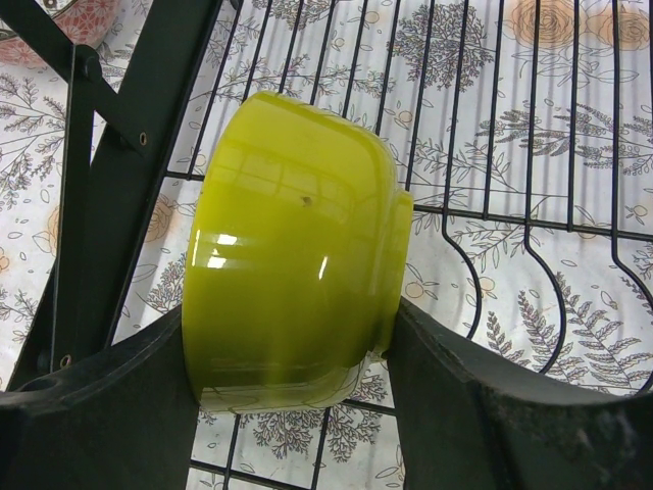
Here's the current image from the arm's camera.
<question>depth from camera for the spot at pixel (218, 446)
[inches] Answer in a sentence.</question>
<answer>It's about 3.7 inches away.</answer>
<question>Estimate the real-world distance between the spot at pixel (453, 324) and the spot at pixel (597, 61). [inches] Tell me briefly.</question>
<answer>Roughly 6.6 inches.</answer>
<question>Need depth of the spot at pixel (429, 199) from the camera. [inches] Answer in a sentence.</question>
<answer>It's roughly 9.1 inches from the lens.</answer>
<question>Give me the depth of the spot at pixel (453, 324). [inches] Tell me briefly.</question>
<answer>8.3 inches, roughly.</answer>
